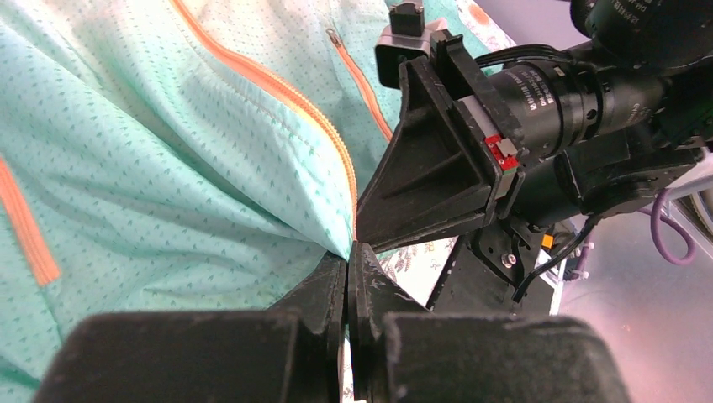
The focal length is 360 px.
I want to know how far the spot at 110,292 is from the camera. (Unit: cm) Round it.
18 cm
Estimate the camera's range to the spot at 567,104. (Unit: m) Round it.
0.19 m
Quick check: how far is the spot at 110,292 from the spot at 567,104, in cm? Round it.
26 cm
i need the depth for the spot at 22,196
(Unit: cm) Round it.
18 cm
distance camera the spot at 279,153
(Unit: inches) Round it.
6 in
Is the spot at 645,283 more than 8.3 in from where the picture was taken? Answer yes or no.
Yes
